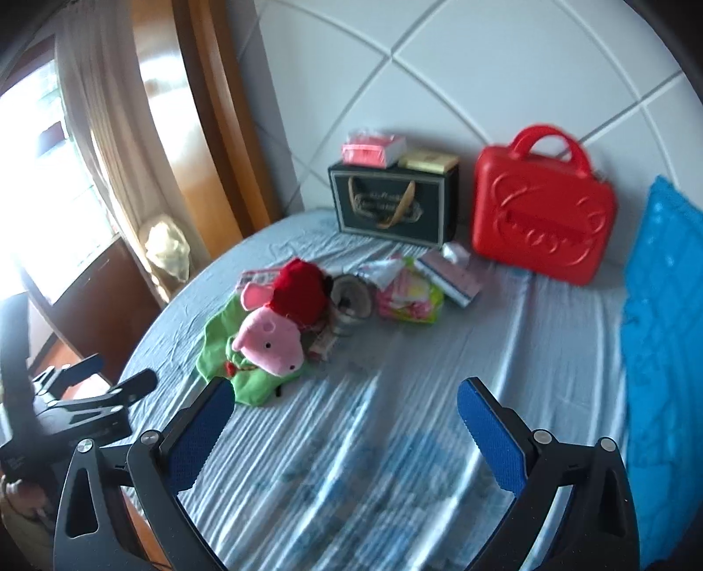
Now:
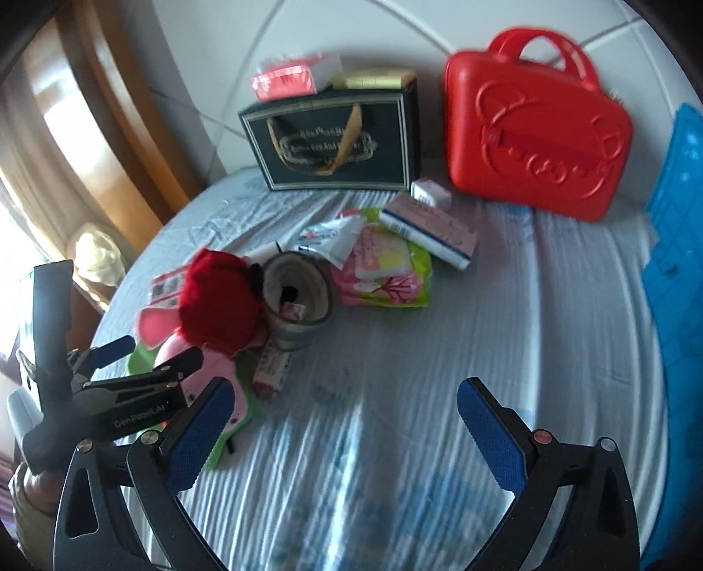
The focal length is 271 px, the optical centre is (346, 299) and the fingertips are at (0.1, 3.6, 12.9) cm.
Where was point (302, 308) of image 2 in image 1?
[352, 312]
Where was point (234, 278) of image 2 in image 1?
[315, 280]
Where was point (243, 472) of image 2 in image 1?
[283, 410]
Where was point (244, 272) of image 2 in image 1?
[322, 279]
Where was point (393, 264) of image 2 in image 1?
[417, 294]
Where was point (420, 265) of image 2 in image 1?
[434, 297]
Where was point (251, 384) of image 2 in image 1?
[307, 353]
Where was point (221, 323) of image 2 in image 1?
[300, 305]
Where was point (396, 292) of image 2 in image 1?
[415, 311]
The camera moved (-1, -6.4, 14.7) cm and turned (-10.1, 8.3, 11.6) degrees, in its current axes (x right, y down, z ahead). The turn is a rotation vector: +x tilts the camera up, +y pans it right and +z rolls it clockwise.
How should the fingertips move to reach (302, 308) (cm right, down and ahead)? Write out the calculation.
Match in image 1: (352, 312)
Lens distortion: small
With the camera's turn undone = (352, 312) rotated by (10.1, -8.3, -11.6) degrees = (310, 267)
Disparity in y = 267 - 308 = -41 px
Pixels from centre = 267 - 299 = -32 px
Depth = (focal length · move down - pixels from centre · move ahead) / disparity = (271 · (-6.4) - (-32) · 14.7) / (-41) = (-1734.4 - (-470.4)) / (-41) = -1264 / (-41) = 30.8 cm
Right of the camera = (x - centre x) · depth / focal length = (302 - 346) · 30.8 / 271 = -5.0 cm
Down from the camera = (y - centre y) · depth / focal length = (308 - 299) · 30.8 / 271 = 1.0 cm
From the fingertips = (right, down, depth) - fingertips = (-5.0, 1.0, 30.8) - (0.1, 3.6, 12.9) = (-5.1, -2.6, 17.9) cm
Between the fingers? no
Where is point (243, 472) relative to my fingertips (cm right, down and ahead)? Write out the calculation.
Match in image 1: (283, 410)
Lens distortion: too large to triangulate
Depth ≈ 22.6 cm
Right of the camera ≈ -10.8 cm
Down from the camera ≈ 18.2 cm
From the fingertips = (right, down, depth) - fingertips = (-10.8, 18.2, 22.6) - (0.1, 3.6, 12.9) = (-10.9, 14.6, 9.7) cm
Between the fingers? no
